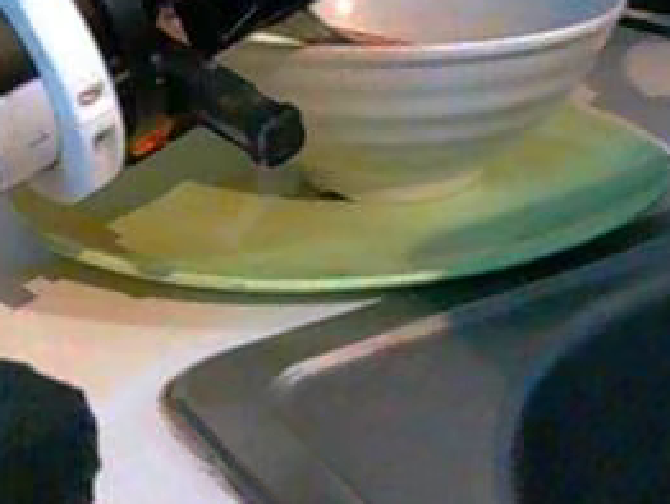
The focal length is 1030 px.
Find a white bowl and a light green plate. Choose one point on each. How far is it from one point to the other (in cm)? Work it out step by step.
White bowl: pixel (402, 118), depth ~ 30.2 cm
Light green plate: pixel (193, 218), depth ~ 34.5 cm
Gap across the image ~ 7.3 cm
Depth gap = 34.5 - 30.2 = 4.3 cm
Total distance = sqrt(gap across the image**2 + depth gap**2) = sqrt(7.3**2 + 4.3**2) = 8.5 cm
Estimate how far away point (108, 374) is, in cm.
27.5
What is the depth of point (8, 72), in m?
0.214
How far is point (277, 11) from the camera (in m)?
0.261
